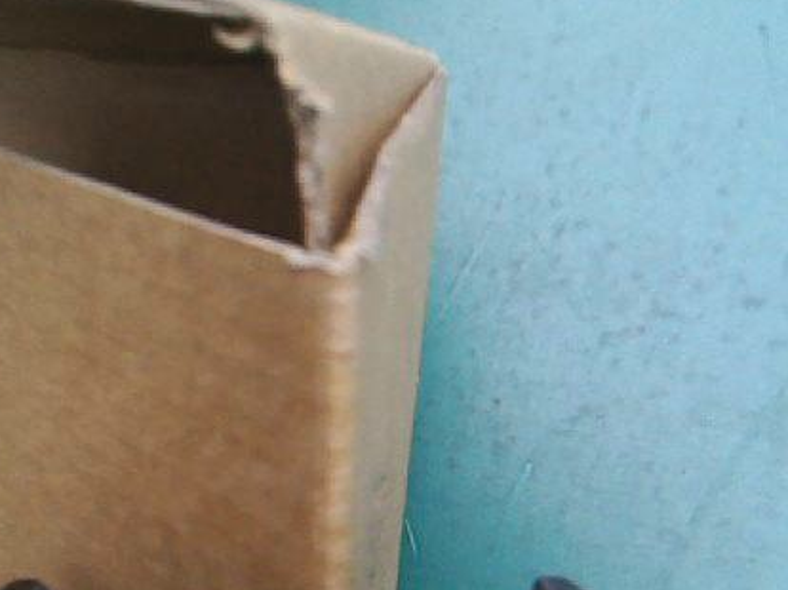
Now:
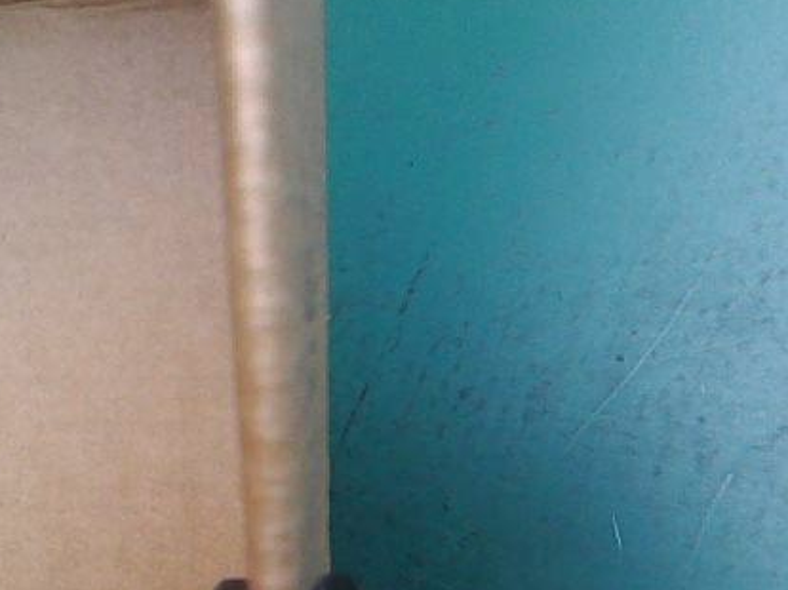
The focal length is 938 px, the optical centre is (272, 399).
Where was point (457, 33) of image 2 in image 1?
out of view
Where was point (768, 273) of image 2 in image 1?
[561, 229]
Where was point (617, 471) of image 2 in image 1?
[409, 464]
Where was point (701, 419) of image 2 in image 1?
[497, 401]
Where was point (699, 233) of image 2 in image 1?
[486, 179]
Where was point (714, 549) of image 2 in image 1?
[517, 549]
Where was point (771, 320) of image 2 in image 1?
[567, 285]
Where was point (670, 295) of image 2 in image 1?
[458, 255]
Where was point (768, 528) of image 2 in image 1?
[571, 522]
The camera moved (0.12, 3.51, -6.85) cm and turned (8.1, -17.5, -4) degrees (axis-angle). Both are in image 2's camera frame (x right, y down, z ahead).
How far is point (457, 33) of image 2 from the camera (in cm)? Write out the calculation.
Match in image 1: out of view, so can't triangulate
Depth ≈ 36.7 cm
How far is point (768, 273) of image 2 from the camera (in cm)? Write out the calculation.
Match in image 1: (561, 229)
Lens distortion: small
With the camera's turn undone = (561, 229) rotated by (-8.1, 17.5, 4) degrees = (921, 383)
Shift in x = 921 - 768 = 153 px
Pixels from centre = 921 - 272 = 649 px
Depth = (focal length × move right - pixels from centre × move ahead) / shift = (938 × 0.12 - 649 × (-6.85)) / 153 = (112.56 - (-4445.65)) / 153 = 4558.21 / 153 = 29.8 cm
